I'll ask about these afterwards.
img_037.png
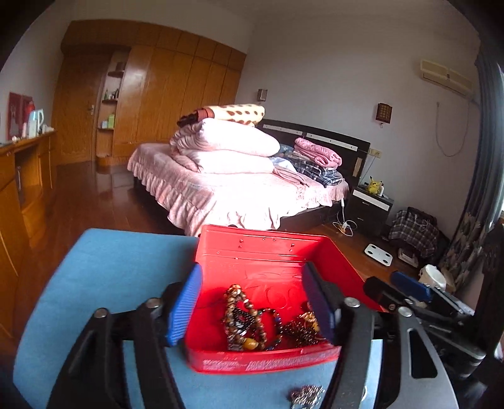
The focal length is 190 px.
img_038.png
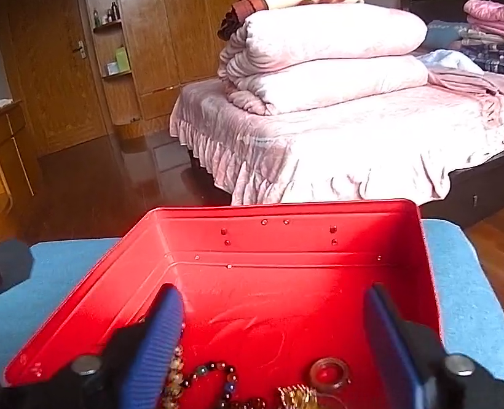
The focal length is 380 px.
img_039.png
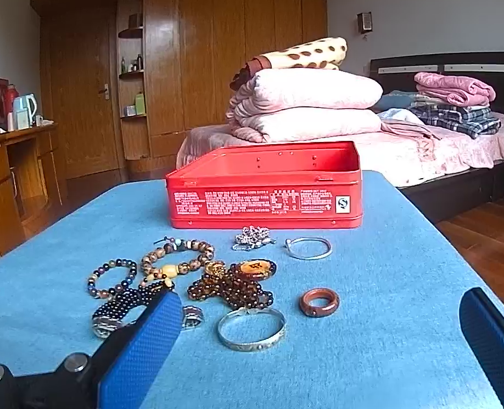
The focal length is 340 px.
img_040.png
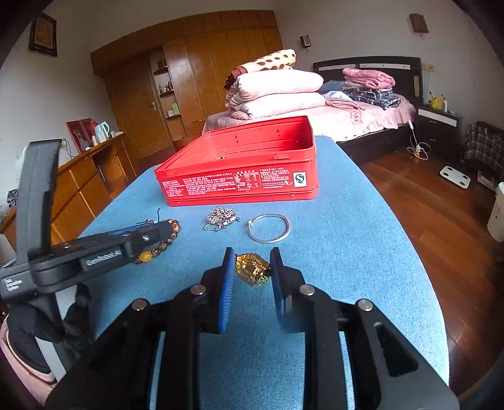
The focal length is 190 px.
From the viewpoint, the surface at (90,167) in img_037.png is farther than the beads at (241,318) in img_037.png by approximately 207 cm.
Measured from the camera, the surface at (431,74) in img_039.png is 173 cm away.
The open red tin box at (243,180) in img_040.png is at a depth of 25 cm.
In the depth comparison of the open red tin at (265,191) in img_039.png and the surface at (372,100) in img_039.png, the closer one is the open red tin at (265,191) in img_039.png.
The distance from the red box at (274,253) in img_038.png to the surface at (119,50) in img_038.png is 338 cm.
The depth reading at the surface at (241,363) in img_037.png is 14 cm.
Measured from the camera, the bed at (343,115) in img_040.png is 109 cm away.
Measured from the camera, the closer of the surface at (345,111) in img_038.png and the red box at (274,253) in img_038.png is the red box at (274,253) in img_038.png.
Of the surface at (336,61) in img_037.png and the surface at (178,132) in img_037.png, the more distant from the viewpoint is the surface at (336,61) in img_037.png.
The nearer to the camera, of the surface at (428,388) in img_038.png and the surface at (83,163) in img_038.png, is the surface at (428,388) in img_038.png.
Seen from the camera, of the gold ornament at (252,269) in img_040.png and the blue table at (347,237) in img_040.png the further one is the blue table.
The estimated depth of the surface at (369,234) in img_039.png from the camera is 36 cm.
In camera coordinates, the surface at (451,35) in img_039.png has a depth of 228 cm.
